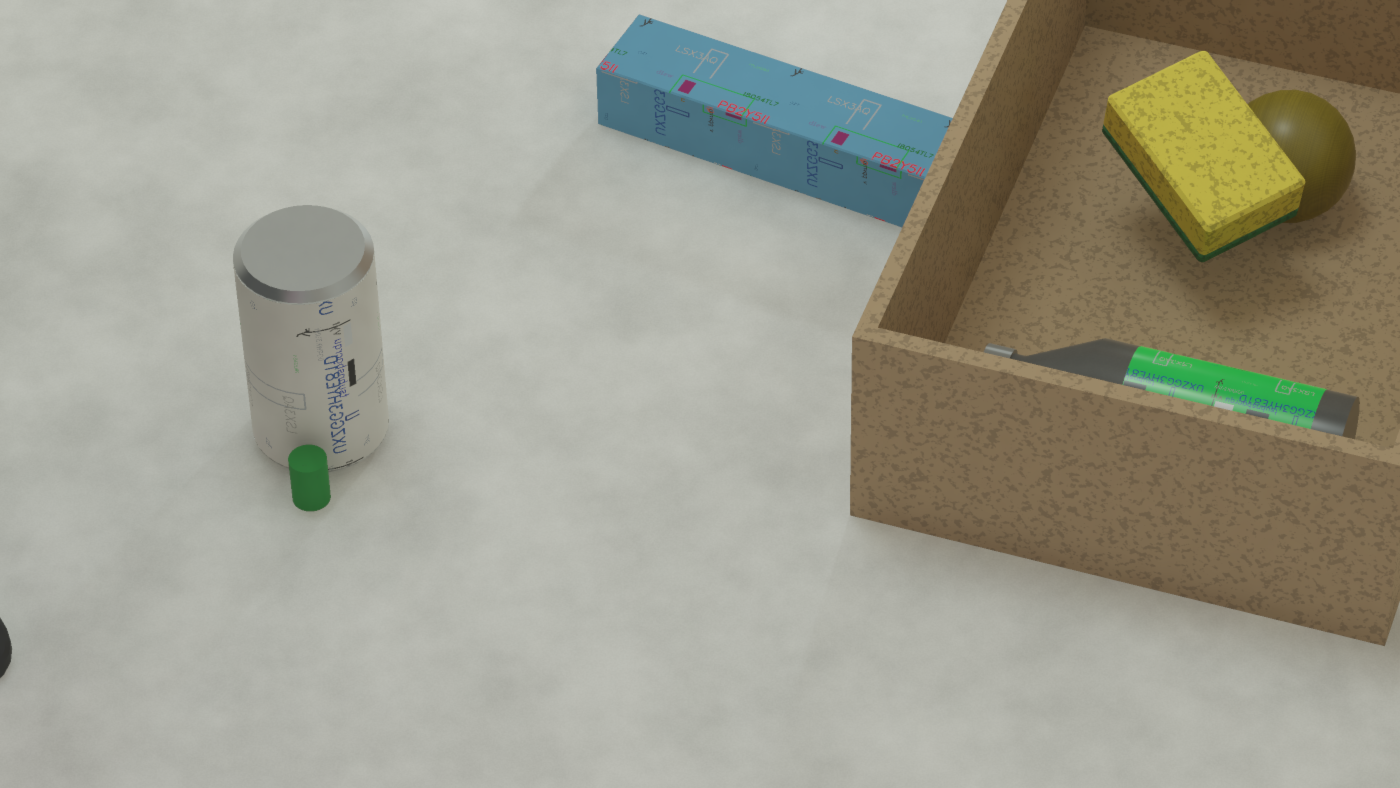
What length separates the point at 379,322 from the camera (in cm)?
226.1

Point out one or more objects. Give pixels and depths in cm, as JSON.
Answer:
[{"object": "sponge", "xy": [1203, 156], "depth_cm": 232.5}, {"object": "can", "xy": [312, 334], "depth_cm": 222.3}]

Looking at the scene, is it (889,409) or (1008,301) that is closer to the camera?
(889,409)

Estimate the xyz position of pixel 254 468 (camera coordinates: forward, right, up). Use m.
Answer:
(2.298, -0.214, -0.036)

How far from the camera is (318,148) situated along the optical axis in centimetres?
245.6

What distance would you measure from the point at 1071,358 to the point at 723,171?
0.26 meters

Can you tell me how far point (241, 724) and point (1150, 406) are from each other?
0.44 meters

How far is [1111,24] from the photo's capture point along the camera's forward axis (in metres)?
2.50

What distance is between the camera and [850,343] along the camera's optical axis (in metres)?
2.35

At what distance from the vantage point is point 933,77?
2.49m

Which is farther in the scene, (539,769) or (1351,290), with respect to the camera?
(1351,290)

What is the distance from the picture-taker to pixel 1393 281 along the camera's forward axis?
2372 mm

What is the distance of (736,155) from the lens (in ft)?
7.97

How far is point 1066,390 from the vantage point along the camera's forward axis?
2.16 meters

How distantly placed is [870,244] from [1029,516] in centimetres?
22.7

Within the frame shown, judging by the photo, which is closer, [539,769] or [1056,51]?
[539,769]

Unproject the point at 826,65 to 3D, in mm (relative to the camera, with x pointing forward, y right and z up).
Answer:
(2495, 66, 172)

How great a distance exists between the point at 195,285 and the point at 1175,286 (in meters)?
0.49
